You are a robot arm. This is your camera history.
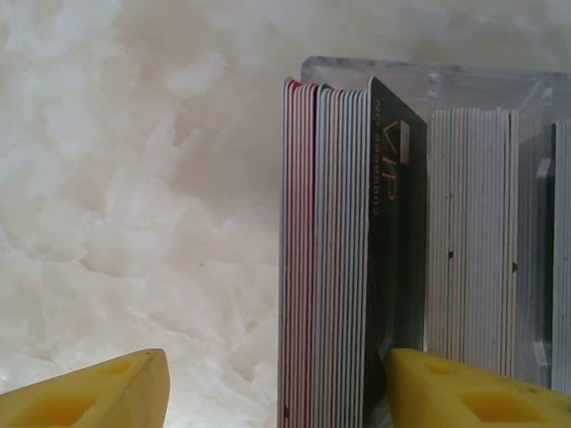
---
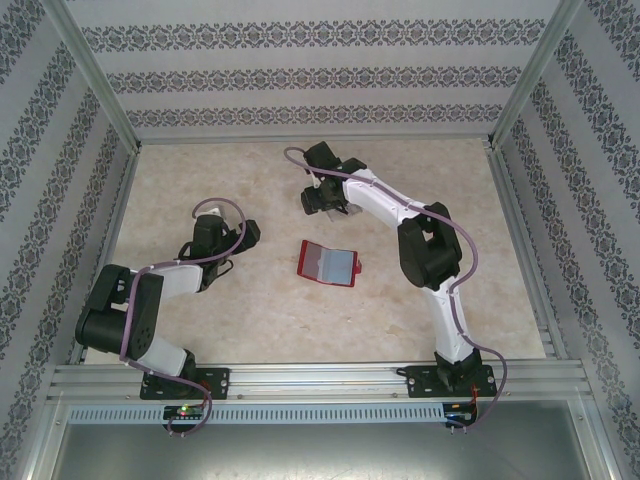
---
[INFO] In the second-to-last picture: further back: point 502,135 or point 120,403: Point 502,135.
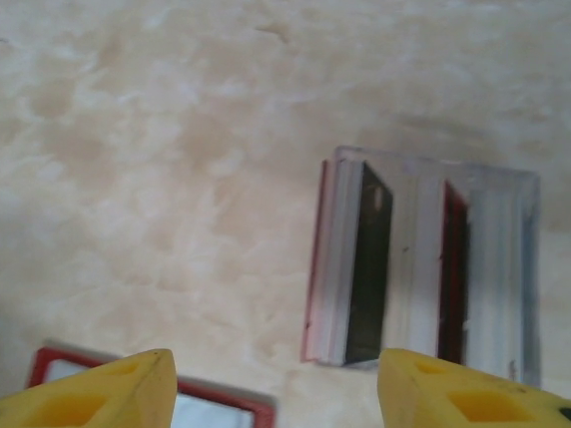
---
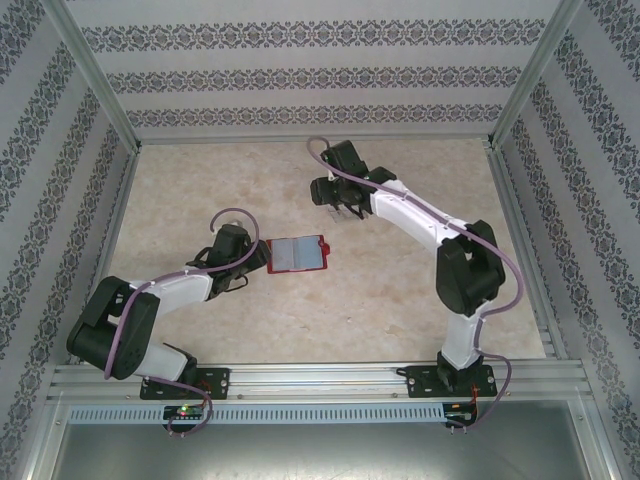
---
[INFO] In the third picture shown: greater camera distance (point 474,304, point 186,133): Point 186,133.
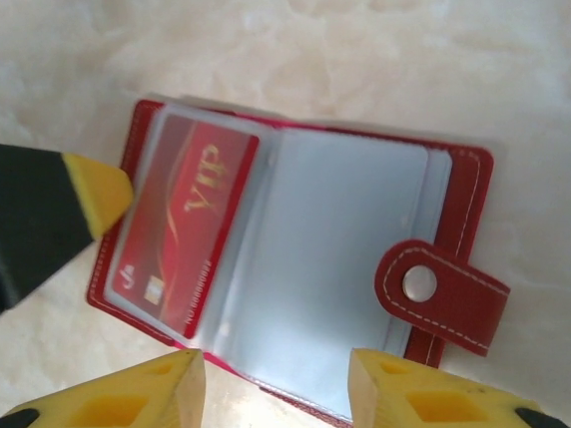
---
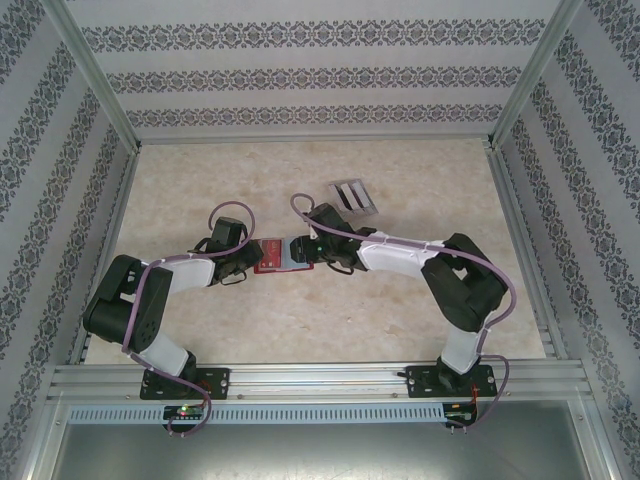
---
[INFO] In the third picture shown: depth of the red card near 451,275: 172 millimetres.
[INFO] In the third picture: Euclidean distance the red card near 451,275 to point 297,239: 100 millimetres.
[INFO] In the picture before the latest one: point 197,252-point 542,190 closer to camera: Point 542,190.
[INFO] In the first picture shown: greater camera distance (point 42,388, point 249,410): Point 249,410.
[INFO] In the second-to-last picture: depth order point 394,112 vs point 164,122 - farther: Point 164,122.
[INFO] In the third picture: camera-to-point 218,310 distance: 244 millimetres.
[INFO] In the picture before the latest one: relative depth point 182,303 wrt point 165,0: -41 millimetres.
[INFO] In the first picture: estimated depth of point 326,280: 87 millimetres.
